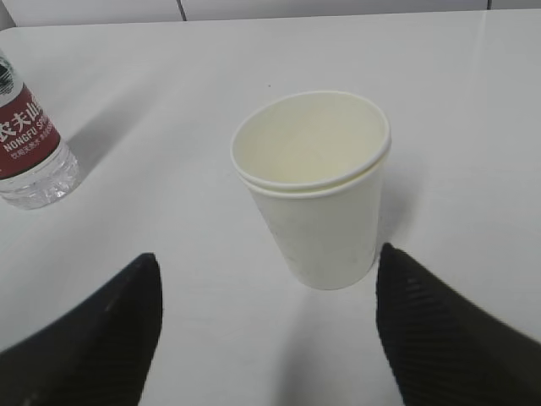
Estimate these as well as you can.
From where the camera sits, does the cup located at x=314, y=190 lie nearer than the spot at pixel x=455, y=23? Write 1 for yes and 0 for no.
1
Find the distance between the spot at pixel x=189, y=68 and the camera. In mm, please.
491 mm
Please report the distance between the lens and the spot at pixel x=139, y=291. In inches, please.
4.0 in
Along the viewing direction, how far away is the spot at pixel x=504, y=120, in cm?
30.9 cm
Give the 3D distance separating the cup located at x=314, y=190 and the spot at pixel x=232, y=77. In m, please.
0.314 m
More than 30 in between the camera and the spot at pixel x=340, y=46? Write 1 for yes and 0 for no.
0
